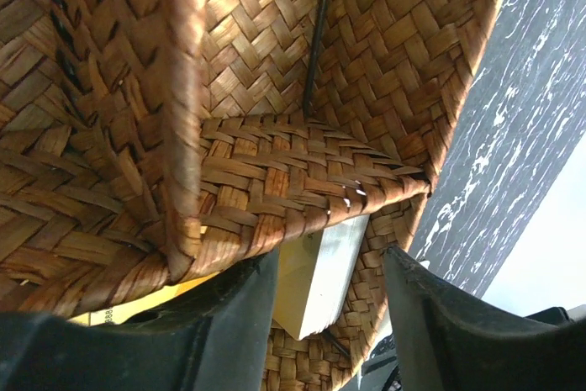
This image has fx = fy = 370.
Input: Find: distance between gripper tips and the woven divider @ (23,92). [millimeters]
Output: The woven divider @ (23,92) is 110 millimeters away.
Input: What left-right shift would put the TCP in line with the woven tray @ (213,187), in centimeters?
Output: Something like 3.6 centimeters left.
